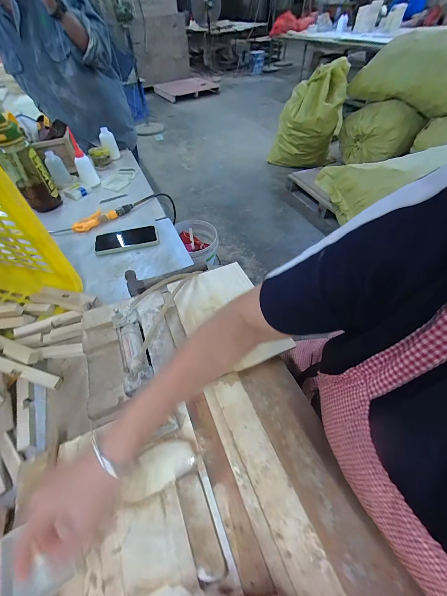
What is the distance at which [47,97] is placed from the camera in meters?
0.929

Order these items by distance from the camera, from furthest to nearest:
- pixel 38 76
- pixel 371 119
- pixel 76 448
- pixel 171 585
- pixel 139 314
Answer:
1. pixel 371 119
2. pixel 38 76
3. pixel 139 314
4. pixel 76 448
5. pixel 171 585

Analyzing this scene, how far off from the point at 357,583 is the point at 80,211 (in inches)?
39.21

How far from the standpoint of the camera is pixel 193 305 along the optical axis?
0.496m

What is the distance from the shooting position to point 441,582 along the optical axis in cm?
18.5

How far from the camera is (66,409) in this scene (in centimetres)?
37.5

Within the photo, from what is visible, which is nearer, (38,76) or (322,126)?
(38,76)

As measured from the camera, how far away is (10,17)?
0.762 metres

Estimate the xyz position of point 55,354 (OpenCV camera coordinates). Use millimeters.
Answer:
(-309, 103, 415)

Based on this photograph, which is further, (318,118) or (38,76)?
(318,118)

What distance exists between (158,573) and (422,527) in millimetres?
257

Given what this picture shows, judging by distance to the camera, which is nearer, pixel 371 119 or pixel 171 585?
pixel 171 585

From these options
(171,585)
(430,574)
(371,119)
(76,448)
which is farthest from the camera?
(371,119)

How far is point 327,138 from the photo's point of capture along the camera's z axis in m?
2.168

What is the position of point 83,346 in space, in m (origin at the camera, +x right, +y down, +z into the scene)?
(-0.253, 0.086, 0.410)

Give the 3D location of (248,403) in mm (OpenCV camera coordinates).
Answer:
(33, 158, 362)

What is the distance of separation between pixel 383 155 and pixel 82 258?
237.9 cm

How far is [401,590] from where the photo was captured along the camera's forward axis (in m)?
0.268

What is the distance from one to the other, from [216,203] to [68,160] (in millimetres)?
1297

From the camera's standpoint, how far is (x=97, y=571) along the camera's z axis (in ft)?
0.819

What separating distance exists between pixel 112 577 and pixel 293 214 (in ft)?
6.373

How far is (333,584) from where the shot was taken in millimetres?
252

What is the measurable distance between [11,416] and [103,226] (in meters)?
0.524
